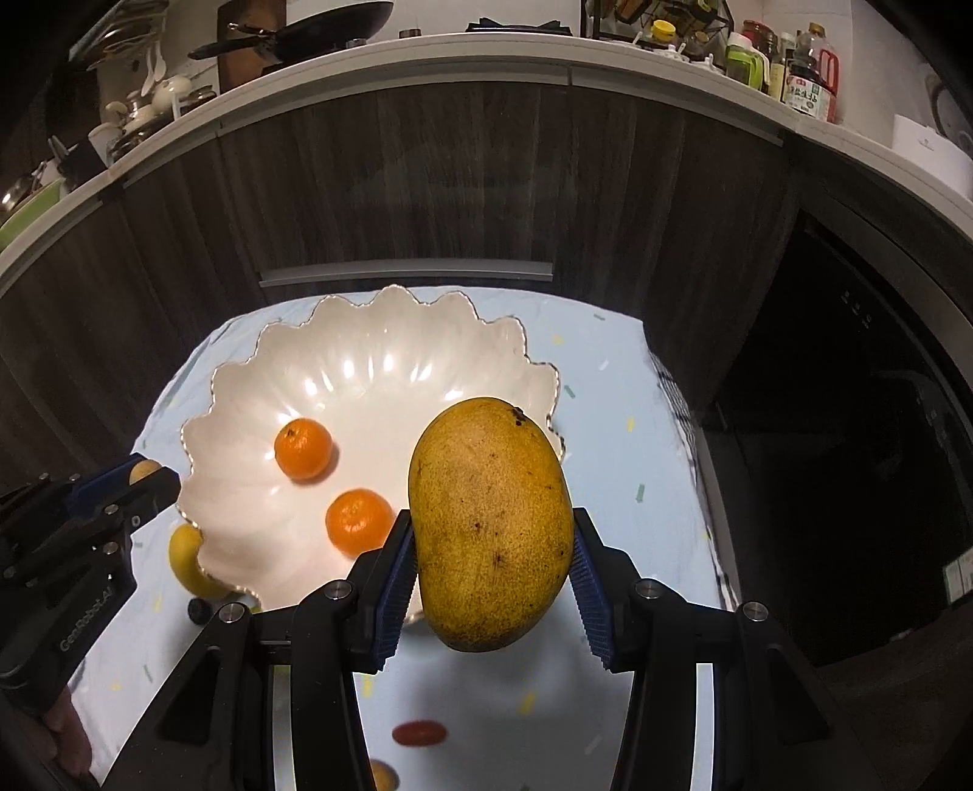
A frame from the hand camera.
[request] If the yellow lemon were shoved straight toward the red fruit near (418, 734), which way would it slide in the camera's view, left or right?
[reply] Right.
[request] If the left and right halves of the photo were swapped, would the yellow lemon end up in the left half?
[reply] No.
